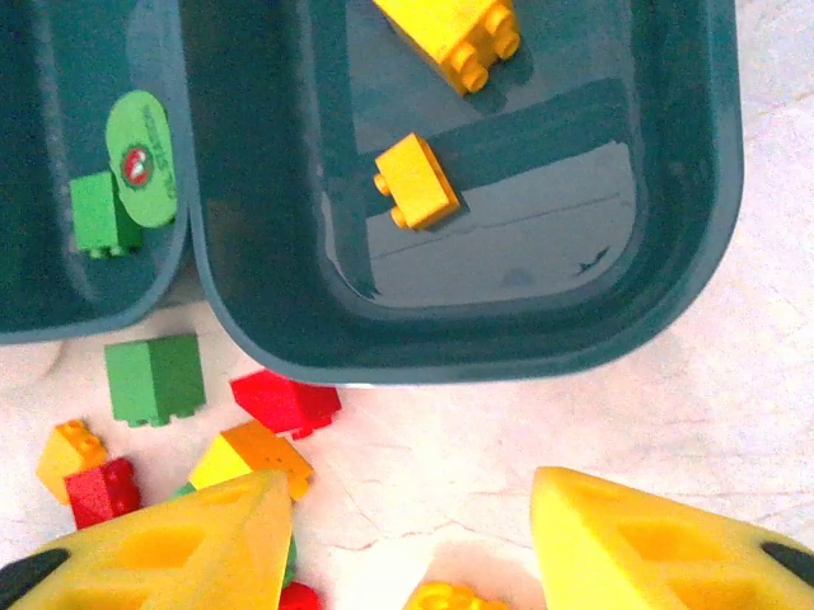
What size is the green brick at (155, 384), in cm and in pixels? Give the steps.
True size ≈ 4.2 cm
Edges: (149, 340), (162, 424)
Apparent size = √((162 - 149)² + (424 - 340)²) = 85 px
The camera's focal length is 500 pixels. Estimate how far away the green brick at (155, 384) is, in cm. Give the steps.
Distance = focal length · true size / apparent size = 500 · 4.2 / 85 = 24.7 cm
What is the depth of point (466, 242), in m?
0.20
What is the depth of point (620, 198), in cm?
17.9
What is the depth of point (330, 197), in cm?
22.4
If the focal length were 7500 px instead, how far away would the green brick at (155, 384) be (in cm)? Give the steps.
Distance = focal length · true size / apparent size = 7500 · 4.2 / 85 = 370.6 cm
